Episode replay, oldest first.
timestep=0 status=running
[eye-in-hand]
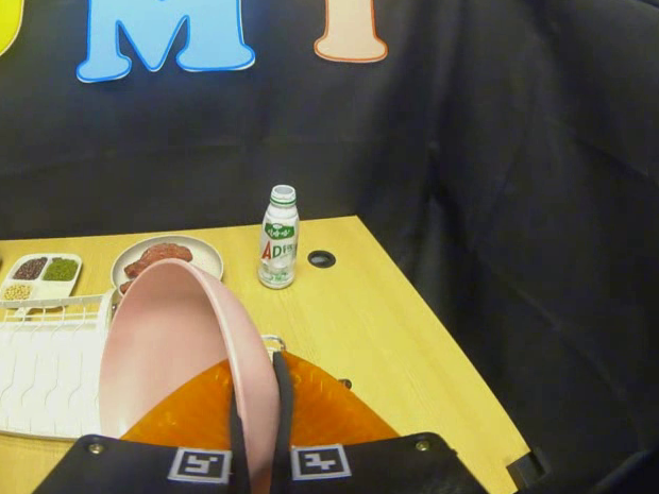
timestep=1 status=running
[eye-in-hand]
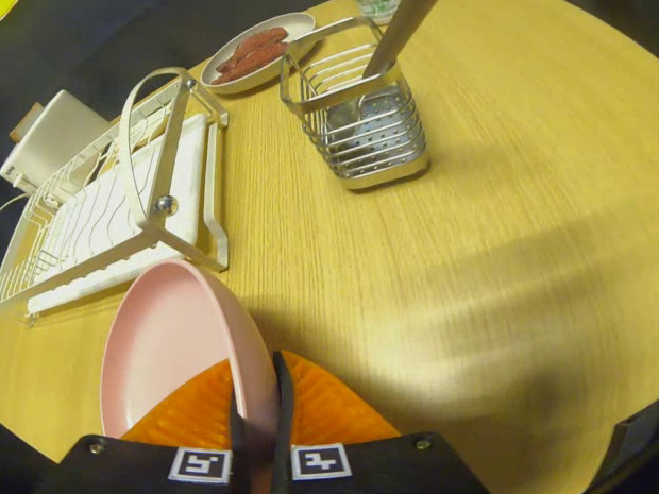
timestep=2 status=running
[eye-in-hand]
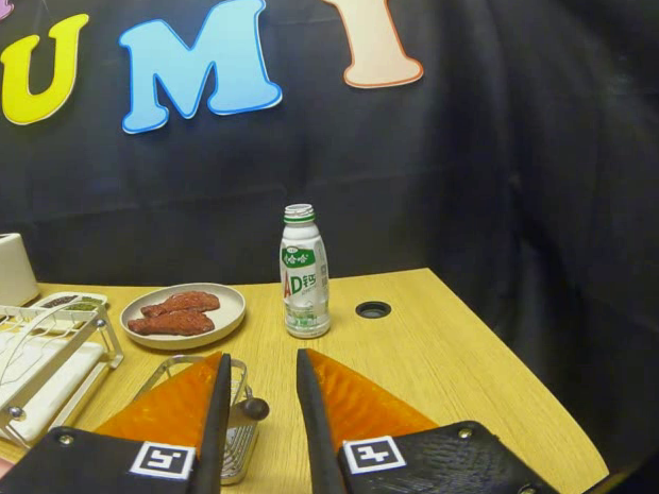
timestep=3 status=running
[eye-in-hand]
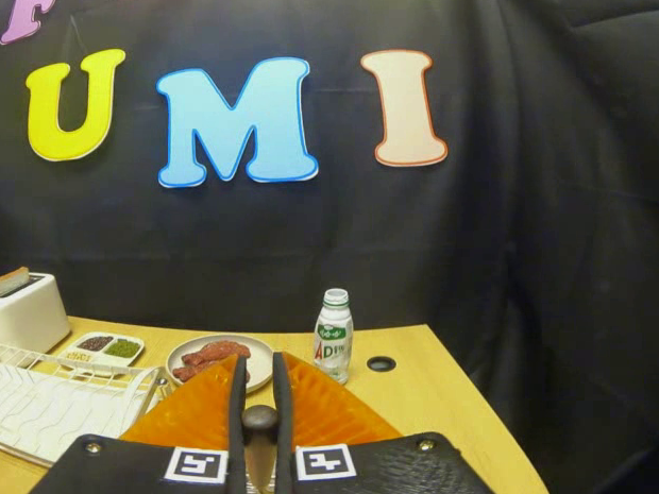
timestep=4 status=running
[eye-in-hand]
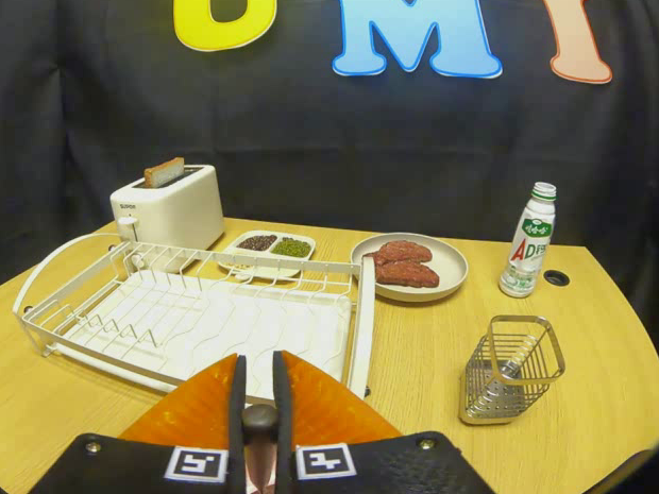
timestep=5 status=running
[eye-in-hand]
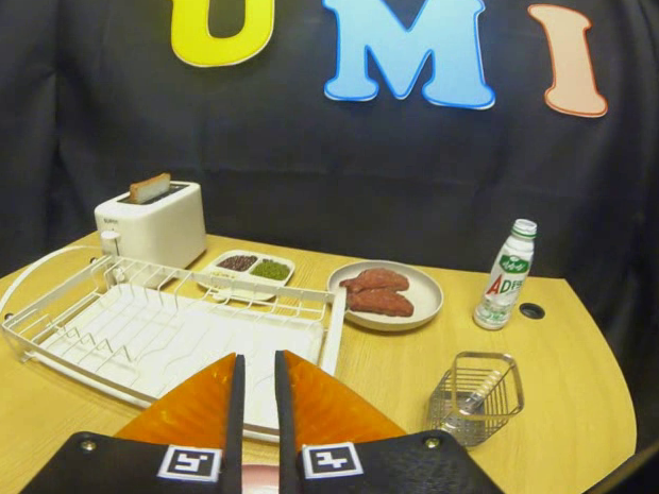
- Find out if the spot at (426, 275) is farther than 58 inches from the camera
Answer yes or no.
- no
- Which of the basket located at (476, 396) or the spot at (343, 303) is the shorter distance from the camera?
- the basket located at (476, 396)
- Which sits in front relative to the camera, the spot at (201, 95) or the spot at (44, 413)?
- the spot at (44, 413)
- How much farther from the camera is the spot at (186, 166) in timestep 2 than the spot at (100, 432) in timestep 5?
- 14.4 inches
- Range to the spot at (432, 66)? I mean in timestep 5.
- 23.4 inches
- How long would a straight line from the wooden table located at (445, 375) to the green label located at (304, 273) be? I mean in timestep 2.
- 8.8 inches
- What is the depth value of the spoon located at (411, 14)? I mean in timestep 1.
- 4.8 inches
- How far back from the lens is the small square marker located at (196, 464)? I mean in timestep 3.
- 2.3 inches
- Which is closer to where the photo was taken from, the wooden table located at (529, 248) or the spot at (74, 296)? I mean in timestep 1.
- the wooden table located at (529, 248)
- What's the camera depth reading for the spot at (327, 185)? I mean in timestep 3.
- 28.2 inches
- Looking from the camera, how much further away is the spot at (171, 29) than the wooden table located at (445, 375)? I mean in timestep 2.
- 7.4 inches
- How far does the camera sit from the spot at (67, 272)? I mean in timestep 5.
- 23.2 inches
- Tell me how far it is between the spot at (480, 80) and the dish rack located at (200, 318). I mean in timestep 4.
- 28.0 inches
